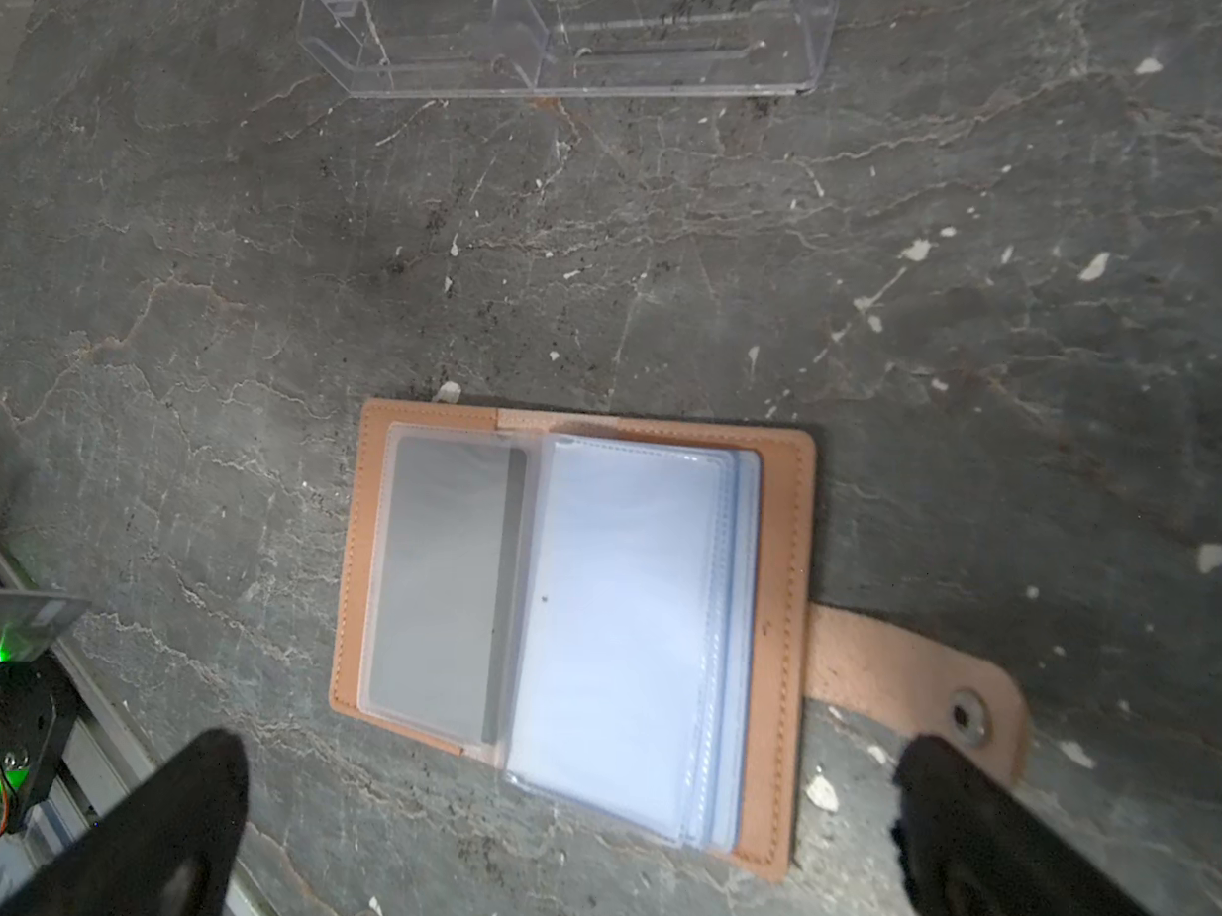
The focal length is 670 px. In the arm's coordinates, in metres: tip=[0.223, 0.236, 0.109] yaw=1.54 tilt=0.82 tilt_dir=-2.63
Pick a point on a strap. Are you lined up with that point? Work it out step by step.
Strap: at (882, 669)
Going straight down, the gripper lands at: (740, 657)
Gap right in the picture ≈ 0.034 m
Gap up in the picture ≈ -0.001 m
Picture right, in the arm's axes = (cos(yaw), sin(yaw)) = (cos(1.54), sin(1.54)) = (0.031, 1.000)
Picture up, in the arm's axes = (-sin(yaw), cos(yaw)) = (-1.000, 0.031)
Move = gap right * picture right + gap up * picture up = 0.034 * (0.031, 1.000) + (-0.001) * (-1.000, 0.031) = (0.002, 0.034) m
New position = tip + move = (0.223, 0.236) + (0.002, 0.034) = (0.225, 0.270) m
Length of the move = sqrt(0.002^2 + 0.034^2) = 0.034 m
Lined up (within 0.02 m)? 0.034 >= 0.02, so no
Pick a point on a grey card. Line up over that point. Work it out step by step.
Grey card: at (447, 570)
Going straight down, the gripper lands at: (740, 657)
Gap right in the picture ≈ -0.096 m
Gap up in the picture ≈ 0.018 m
Picture right, in the arm's axes = (cos(yaw), sin(yaw)) = (cos(1.54), sin(1.54)) = (0.031, 1.000)
Picture up, in the arm's axes = (-sin(yaw), cos(yaw)) = (-1.000, 0.031)
Move = gap right * picture right + gap up * picture up = -0.096 * (0.031, 1.000) + 0.018 * (-1.000, 0.031) = (-0.021, -0.095) m
New position = tip + move = (0.223, 0.236) + (-0.021, -0.095) = (0.202, 0.141) m
Length of the move = sqrt((-0.021)^2 + (-0.095)^2) = 0.097 m
Lined up to begin with (within 0.02 m)? 0.097 >= 0.02, so no
